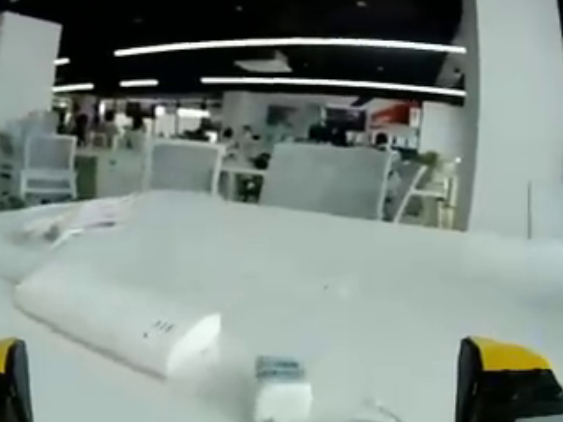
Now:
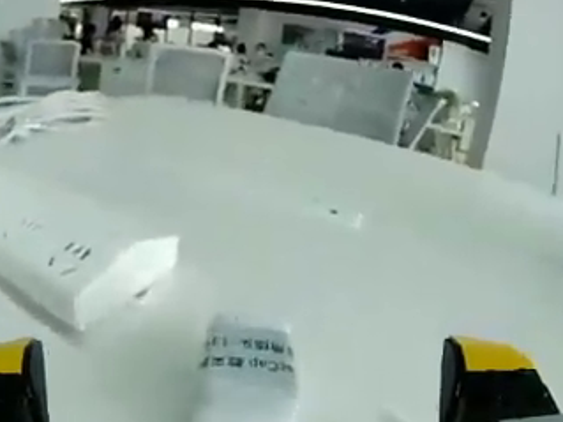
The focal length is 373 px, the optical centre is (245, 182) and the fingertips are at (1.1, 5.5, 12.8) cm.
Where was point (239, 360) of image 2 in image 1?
[274, 372]
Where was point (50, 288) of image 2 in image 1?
[147, 353]
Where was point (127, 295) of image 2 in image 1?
[196, 352]
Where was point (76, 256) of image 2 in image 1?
[163, 330]
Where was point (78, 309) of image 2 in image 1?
[169, 364]
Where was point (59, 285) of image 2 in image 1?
[153, 349]
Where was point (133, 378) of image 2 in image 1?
[208, 397]
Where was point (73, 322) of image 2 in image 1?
[165, 372]
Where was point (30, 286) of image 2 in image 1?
[129, 353]
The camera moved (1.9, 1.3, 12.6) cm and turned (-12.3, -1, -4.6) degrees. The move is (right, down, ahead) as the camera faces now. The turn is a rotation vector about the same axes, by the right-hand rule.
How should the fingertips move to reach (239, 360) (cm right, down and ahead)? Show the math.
Same point in image 1: (274, 372)
Lens distortion: too large to triangulate
Estimated depth ≈ 12.0 cm
Right of the camera ≈ -0.2 cm
Down from the camera ≈ 6.2 cm
From the fingertips = (right, down, depth) − fingertips = (-0.2, 6.2, 12.0) − (1.1, 5.5, 12.8) = (-1.3, 0.7, -0.8) cm
Between the fingers? yes
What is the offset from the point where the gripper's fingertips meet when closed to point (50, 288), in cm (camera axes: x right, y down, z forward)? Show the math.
Same point in image 1: (147, 353)
Lens distortion: too large to triangulate
Estimated depth ≈ 16.2 cm
Right of the camera ≈ -9.7 cm
Down from the camera ≈ 5.3 cm
From the fingertips = (right, down, depth) − fingertips = (-9.7, 5.3, 16.2) − (1.1, 5.5, 12.8) = (-10.8, -0.2, 3.4) cm
Between the fingers? no
